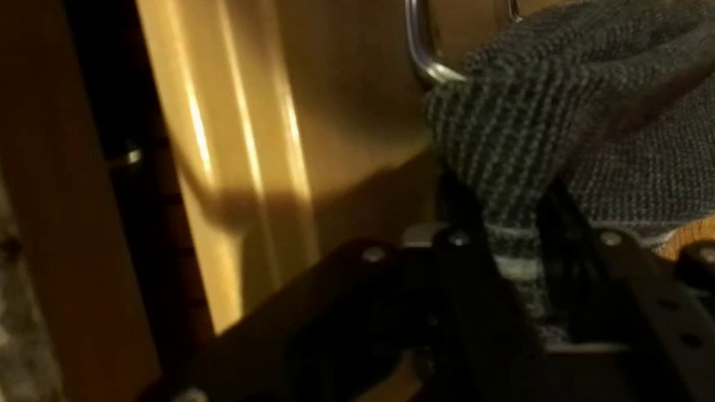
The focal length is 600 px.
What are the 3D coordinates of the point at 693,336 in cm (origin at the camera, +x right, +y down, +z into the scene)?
(5.1, 2.1, 8.9)

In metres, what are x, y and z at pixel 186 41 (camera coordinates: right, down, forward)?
(-0.037, -0.035, 0.131)

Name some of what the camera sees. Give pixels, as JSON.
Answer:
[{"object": "gray towel", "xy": [685, 111]}, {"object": "metal handle", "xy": [418, 28]}]

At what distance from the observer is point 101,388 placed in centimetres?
15.3

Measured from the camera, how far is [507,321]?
9.3 centimetres

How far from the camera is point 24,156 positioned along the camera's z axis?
0.13 metres

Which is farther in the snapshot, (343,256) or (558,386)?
(343,256)

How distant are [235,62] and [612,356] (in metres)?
0.10

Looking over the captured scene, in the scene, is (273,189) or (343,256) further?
(273,189)

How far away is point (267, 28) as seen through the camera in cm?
13.6

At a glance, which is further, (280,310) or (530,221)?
(530,221)

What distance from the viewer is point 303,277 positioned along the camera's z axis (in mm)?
115

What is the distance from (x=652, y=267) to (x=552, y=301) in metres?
0.04

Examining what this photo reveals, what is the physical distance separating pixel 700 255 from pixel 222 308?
4.29 inches

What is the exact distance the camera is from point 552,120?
0.14 metres

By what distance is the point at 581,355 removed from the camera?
0.10m

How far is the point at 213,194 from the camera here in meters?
0.14

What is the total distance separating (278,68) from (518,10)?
282 mm
